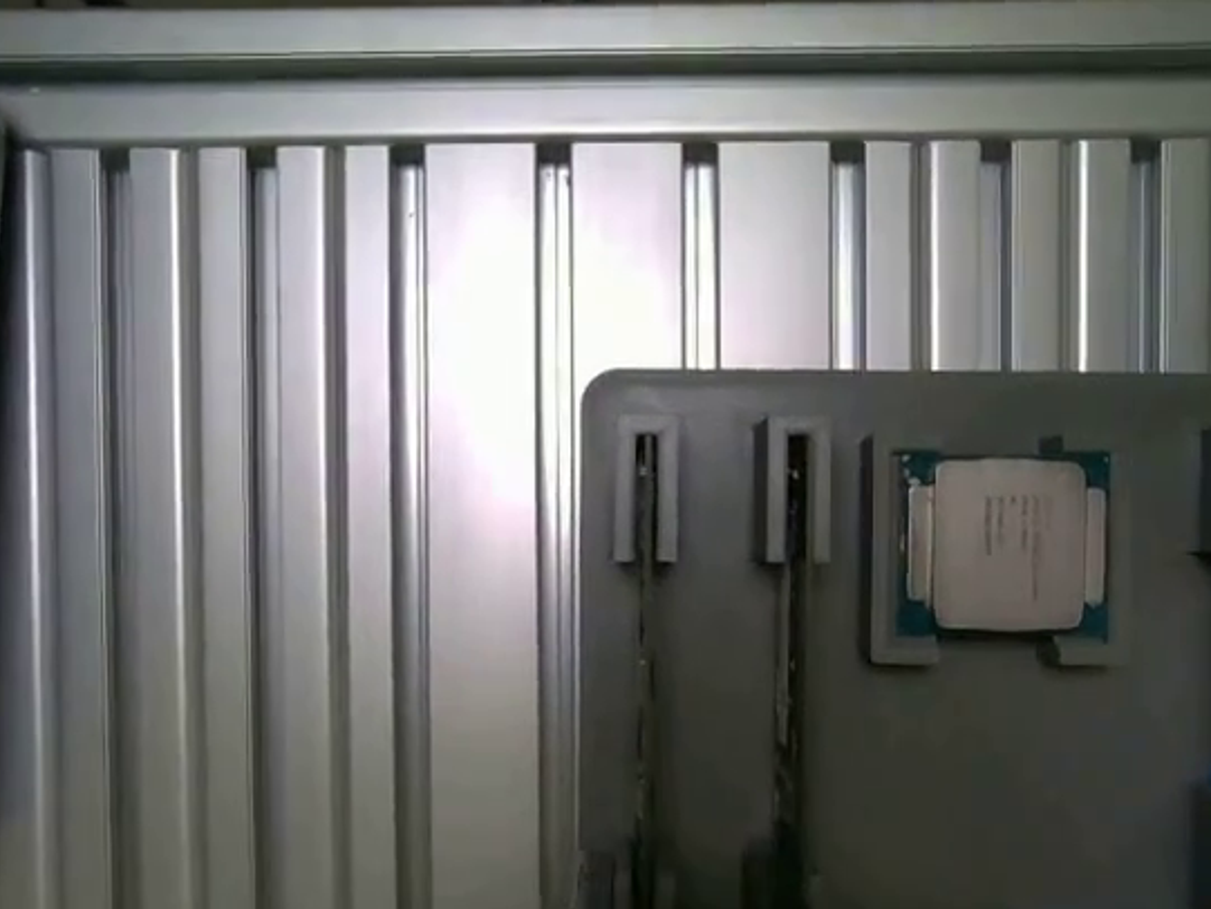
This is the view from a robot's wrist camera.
grip width for the square silver processor chip - 4.8 cm
the grey parts tray z-depth - 23.0 cm
real distance the grey parts tray at (994, 784) to the square silver processor chip at (1012, 549) - 6.4 cm
